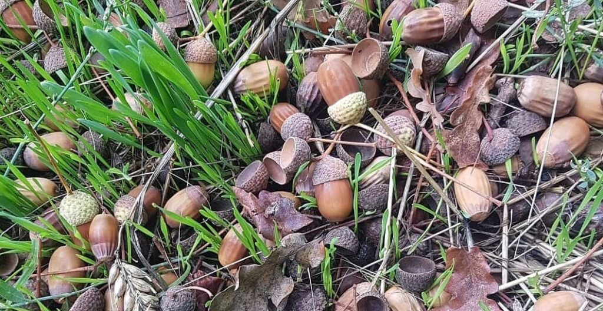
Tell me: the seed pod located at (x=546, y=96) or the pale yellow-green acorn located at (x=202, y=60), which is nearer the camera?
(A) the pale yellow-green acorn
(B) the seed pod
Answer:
(B) the seed pod
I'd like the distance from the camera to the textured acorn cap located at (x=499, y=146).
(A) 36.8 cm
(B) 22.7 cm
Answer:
(B) 22.7 cm
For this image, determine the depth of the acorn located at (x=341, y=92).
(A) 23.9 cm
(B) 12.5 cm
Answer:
(A) 23.9 cm
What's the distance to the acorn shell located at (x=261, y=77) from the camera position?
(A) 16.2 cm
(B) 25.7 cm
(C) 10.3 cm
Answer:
(B) 25.7 cm
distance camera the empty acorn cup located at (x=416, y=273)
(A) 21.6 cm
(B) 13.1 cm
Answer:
(A) 21.6 cm
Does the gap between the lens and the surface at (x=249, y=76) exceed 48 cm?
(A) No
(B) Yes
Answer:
(A) No
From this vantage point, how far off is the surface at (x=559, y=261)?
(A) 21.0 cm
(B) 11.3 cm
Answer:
(A) 21.0 cm
